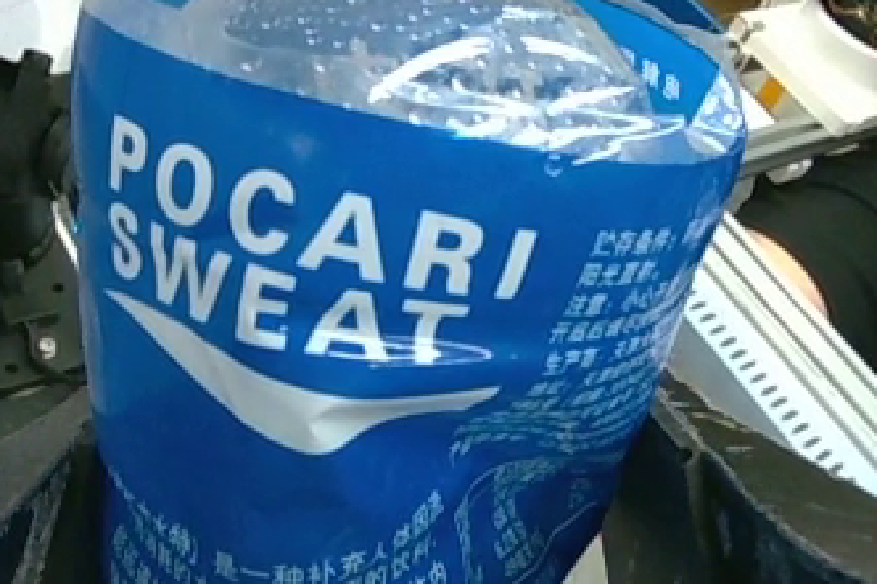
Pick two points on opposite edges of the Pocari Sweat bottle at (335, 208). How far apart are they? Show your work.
Actual span ~ 5.3 cm
Opposite edges: (83, 208), (719, 208)
Span in pixels = 719 - 83 = 636 px
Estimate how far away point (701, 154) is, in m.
0.082
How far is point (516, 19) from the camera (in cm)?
8.5
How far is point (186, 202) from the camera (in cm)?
7.7
